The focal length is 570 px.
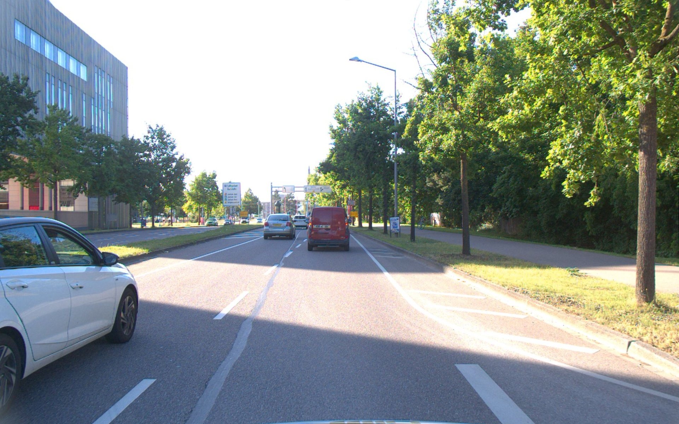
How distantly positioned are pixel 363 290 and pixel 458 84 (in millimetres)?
9480

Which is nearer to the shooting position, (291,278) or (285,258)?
(291,278)

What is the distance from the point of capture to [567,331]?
25.1ft

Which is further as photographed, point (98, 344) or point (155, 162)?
point (155, 162)

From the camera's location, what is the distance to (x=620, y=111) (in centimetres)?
1058

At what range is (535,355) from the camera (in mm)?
6311

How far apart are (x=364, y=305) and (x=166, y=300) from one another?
3.46m

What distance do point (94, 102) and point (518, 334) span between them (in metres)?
76.5

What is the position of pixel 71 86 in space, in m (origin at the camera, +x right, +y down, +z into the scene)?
(-31.99, -13.66, 66.75)

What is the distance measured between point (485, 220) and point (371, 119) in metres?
23.3

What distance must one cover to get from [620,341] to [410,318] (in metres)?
2.90

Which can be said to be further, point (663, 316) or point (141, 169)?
point (141, 169)

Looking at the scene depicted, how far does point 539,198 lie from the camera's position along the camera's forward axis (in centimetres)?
2847

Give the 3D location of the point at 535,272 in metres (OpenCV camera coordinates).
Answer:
(4.74, 1.52, 14.19)

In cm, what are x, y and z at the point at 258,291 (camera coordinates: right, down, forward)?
(-170, 155, 1118)

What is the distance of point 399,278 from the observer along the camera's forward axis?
544 inches

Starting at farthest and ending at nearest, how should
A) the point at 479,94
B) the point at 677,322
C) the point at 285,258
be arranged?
the point at 285,258 → the point at 479,94 → the point at 677,322

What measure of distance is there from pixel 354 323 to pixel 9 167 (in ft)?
130

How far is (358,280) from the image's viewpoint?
13.4 meters

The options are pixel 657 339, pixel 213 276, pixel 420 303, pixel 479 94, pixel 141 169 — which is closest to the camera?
pixel 657 339

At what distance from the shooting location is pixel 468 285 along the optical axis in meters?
12.6

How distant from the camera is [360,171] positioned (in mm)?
48016

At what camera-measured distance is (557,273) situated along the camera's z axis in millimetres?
14037
